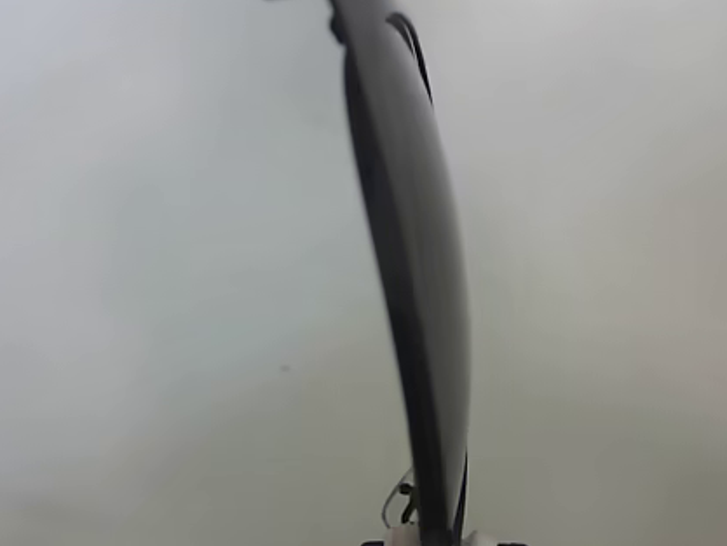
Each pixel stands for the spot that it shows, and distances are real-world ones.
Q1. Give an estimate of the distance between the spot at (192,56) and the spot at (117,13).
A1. 20 millimetres

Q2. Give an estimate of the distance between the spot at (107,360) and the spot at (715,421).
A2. 136 millimetres

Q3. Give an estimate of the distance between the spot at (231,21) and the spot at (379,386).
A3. 83 millimetres

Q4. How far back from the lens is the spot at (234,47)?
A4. 188 millimetres

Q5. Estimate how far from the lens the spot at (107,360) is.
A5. 212 millimetres

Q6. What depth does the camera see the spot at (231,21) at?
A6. 187 millimetres

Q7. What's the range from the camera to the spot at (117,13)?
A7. 189 millimetres

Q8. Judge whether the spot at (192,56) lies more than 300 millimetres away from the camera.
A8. No

